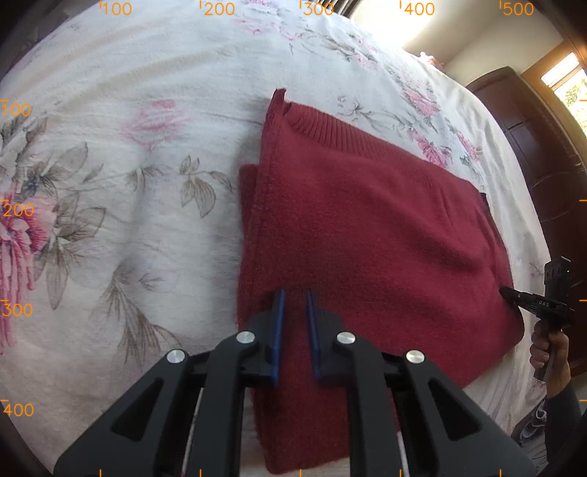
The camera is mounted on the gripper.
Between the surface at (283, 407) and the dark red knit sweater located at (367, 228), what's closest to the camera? The surface at (283, 407)
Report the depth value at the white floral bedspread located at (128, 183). 12.3 cm
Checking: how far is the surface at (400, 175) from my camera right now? 22.8 cm
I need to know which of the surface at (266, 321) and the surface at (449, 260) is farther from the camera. The surface at (449, 260)
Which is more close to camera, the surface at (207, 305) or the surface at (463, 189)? The surface at (207, 305)
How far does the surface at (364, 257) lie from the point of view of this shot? 14.8 cm
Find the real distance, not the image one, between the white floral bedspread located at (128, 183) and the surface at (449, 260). 28.9 cm
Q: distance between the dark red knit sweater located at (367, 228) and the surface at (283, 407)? 13.1 cm
